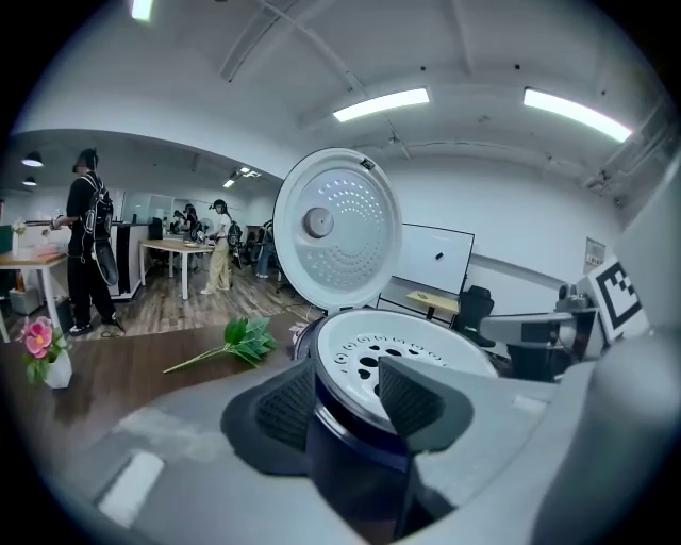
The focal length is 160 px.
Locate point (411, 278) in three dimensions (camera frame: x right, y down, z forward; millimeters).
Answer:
(988, -5, 2344)

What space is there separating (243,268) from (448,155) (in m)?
4.990

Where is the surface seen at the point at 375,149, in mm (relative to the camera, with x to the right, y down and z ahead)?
(509, -2285, 2369)

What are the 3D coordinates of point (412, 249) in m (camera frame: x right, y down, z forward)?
(1.010, -0.445, 2.335)

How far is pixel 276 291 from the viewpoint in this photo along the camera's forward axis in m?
2.902

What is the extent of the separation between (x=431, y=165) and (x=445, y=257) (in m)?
1.575

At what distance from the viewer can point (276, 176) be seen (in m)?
2.344

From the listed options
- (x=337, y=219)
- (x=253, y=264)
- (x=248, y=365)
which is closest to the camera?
(x=337, y=219)

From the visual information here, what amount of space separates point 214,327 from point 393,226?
556 mm

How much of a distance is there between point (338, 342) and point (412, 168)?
3.132 meters

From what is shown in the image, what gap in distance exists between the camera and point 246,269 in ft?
12.290

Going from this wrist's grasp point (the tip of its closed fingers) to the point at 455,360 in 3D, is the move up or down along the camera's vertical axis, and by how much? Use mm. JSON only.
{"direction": "down", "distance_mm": 43}

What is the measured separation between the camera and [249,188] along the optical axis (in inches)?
157.05

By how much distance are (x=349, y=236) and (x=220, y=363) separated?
0.394 metres

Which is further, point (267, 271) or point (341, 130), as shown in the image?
point (267, 271)

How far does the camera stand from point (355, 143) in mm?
2415

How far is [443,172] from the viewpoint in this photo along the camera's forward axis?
2.070 metres

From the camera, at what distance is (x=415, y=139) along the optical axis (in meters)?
1.902

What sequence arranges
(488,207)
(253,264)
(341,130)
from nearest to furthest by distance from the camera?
(488,207) < (341,130) < (253,264)

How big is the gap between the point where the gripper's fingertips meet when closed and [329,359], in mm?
48

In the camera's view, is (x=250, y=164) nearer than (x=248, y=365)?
No

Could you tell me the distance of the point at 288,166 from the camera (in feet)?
7.898

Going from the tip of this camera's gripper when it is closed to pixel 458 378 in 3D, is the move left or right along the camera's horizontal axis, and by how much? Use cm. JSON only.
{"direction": "right", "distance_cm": 4.1}

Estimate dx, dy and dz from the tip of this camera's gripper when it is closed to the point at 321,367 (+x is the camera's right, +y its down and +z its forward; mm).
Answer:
(-29, 24, 18)

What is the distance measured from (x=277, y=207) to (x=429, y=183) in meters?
2.895

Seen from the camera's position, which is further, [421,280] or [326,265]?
[421,280]

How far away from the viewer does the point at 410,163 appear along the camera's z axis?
2.349m
